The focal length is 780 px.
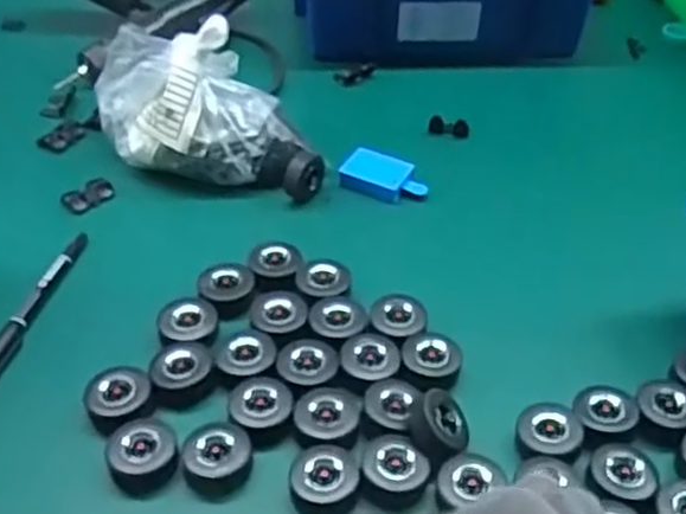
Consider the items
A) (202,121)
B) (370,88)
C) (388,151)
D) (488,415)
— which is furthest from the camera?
(370,88)

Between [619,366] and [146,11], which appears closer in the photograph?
[619,366]

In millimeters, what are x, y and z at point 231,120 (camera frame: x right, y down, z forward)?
(-86, -106, 611)

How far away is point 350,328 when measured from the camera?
1.649 feet

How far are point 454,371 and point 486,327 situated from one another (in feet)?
0.277

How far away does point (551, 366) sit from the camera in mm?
532

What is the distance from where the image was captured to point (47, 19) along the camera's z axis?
2.688 feet

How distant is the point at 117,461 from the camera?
1.406ft

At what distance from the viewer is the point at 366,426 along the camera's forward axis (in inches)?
17.80

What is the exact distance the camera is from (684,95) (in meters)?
0.749

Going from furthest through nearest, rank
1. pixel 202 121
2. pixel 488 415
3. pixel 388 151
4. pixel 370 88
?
pixel 370 88 → pixel 388 151 → pixel 202 121 → pixel 488 415

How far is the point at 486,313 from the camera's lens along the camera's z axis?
56.3 cm

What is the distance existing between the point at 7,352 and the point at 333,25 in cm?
42.5

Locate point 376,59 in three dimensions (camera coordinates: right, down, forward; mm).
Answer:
(33, -196, 777)

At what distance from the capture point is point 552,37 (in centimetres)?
76.2

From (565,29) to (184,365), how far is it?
1.680ft

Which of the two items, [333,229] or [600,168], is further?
[600,168]

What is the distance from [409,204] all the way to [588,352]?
17.9 centimetres

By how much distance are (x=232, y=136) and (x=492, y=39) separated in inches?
11.86

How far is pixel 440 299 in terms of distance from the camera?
0.569 metres

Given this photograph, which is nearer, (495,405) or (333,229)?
(495,405)

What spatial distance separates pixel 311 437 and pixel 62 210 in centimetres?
28.4

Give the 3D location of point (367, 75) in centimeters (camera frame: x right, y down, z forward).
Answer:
(2.4, -17.4, 75.0)
